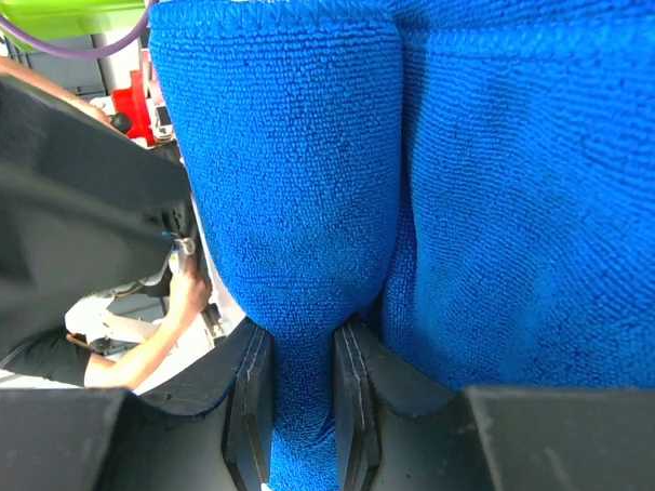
Work out how far left or right the blue cloth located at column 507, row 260 is from the claw. In m, please. A rough figure will do. Reply in plain English.
Answer: Laterally, the blue cloth lies away from the gripper tips by 0.04 m right.
How far back from the lens is the blue cloth? In m, please. A rough figure will do. Reply in plain English.
Answer: The distance between the camera and the blue cloth comes out to 0.09 m.
